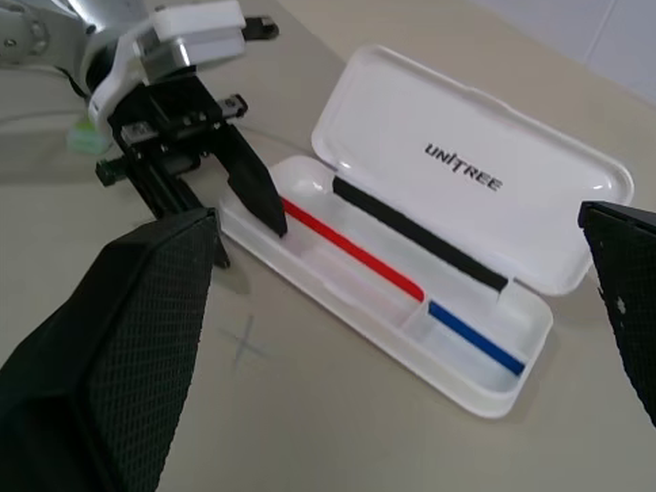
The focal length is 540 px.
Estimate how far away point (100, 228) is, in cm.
29.9
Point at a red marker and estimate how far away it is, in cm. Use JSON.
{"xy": [292, 209], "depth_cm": 33.5}
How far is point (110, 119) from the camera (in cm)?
28.3
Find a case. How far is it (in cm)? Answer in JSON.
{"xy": [488, 185], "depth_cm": 32.1}
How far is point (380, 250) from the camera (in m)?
0.330
